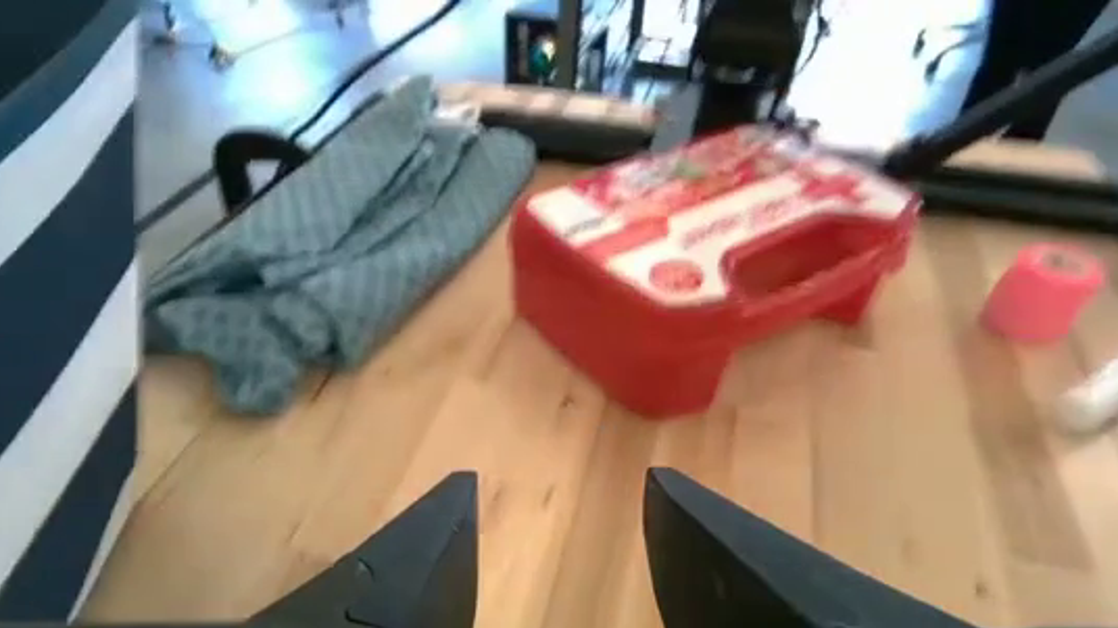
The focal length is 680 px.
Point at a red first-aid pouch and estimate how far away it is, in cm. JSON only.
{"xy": [735, 236], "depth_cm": 40.9}
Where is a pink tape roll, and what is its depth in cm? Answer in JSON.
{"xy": [1050, 282], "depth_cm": 44.0}
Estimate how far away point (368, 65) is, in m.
3.229
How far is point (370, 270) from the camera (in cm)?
46.6
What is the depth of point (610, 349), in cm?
40.3
